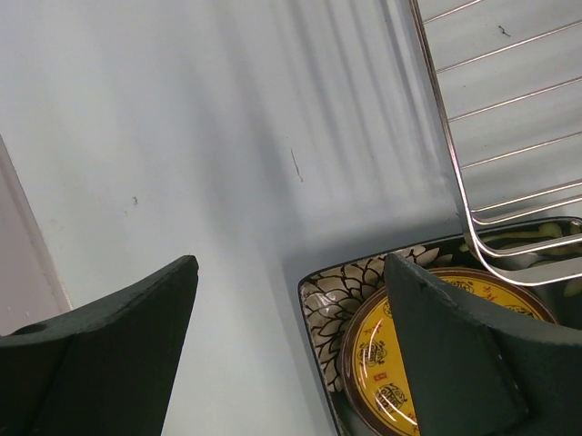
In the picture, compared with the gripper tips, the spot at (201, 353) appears lower.
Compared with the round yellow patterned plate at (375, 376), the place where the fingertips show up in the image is higher.
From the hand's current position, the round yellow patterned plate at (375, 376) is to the right.
